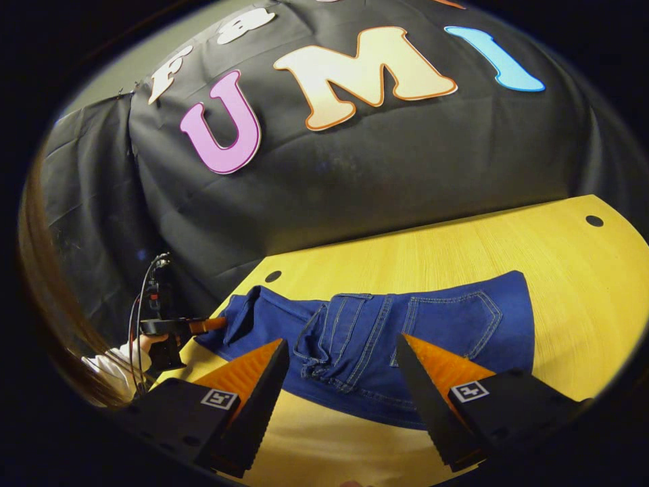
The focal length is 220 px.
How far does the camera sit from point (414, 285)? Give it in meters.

0.333 m

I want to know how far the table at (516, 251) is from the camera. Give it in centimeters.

27.4 cm

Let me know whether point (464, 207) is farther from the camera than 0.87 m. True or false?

false

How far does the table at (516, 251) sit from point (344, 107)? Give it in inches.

18.5 in

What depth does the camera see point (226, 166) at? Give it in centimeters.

52.9 cm

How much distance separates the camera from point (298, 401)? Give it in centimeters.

20.2 cm

